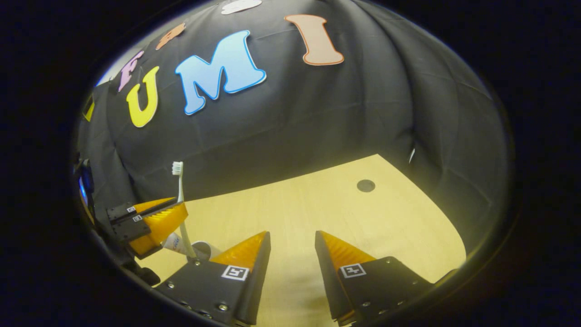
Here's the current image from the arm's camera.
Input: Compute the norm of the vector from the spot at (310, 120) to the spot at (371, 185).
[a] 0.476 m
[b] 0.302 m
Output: b
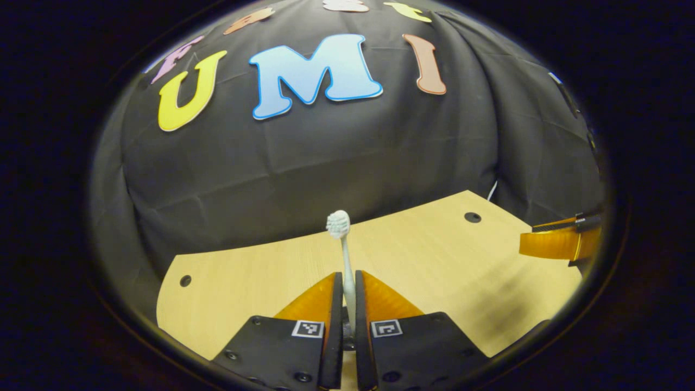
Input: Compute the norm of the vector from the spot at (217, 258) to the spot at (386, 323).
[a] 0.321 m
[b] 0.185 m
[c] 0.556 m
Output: c
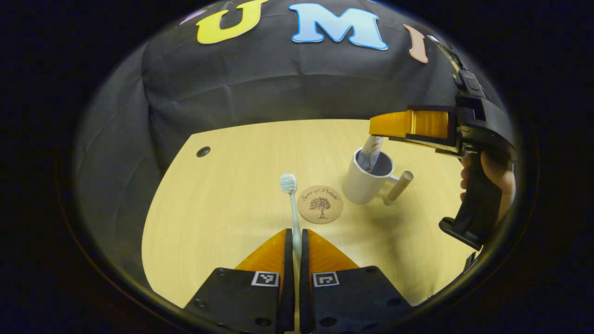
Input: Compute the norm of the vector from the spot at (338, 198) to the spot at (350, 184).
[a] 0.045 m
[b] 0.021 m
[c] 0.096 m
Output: a
